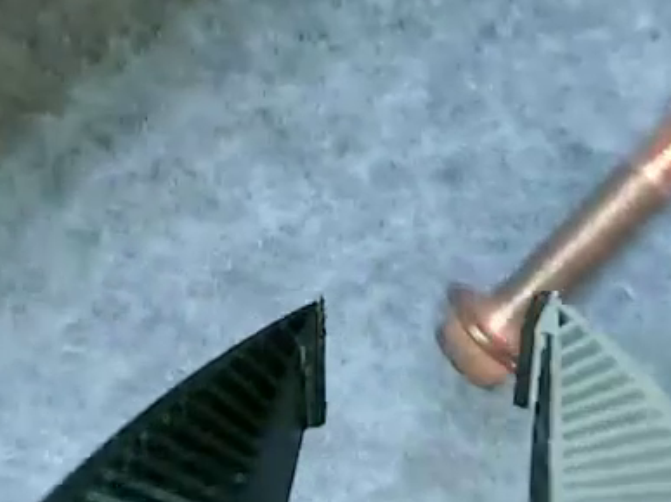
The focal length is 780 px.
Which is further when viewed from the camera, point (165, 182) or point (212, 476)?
point (165, 182)

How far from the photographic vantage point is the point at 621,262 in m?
0.138

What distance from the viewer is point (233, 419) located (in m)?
0.102

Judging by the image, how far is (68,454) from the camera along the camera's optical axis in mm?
164

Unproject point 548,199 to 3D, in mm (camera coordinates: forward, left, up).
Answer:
(134, -37, 9)

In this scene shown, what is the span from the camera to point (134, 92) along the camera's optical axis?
12.9 cm

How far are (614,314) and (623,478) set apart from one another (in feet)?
0.202

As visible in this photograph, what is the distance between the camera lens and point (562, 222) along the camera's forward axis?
136mm

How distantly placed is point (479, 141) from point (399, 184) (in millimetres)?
15

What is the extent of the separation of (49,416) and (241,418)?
7.3cm

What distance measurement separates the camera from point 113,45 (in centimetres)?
12.6

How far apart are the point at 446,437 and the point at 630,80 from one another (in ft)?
0.253

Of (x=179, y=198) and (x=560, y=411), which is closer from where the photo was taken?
(x=560, y=411)

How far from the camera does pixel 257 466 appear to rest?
95mm

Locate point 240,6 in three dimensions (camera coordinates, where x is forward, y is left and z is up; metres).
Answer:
(0.122, 0.015, 0.039)

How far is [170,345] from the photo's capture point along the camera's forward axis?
151 millimetres

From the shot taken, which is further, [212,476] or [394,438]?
[394,438]

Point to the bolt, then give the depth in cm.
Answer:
(619, 199), 13.1 cm
